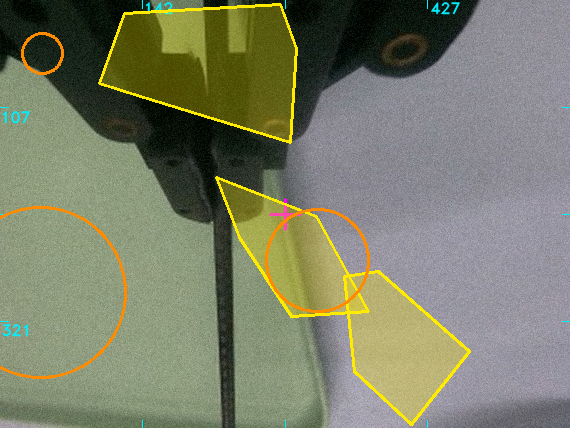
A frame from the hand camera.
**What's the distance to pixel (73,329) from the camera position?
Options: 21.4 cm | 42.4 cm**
21.4 cm

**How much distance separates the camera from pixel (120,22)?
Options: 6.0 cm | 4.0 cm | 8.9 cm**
6.0 cm

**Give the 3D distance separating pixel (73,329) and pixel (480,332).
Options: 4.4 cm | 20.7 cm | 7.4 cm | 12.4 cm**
20.7 cm

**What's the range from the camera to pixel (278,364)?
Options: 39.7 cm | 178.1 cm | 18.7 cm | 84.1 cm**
18.7 cm

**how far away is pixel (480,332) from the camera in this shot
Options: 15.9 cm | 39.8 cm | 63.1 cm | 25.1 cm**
15.9 cm

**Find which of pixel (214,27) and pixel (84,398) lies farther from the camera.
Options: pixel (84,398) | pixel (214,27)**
pixel (84,398)

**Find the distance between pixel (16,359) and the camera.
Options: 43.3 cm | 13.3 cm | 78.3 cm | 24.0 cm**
24.0 cm

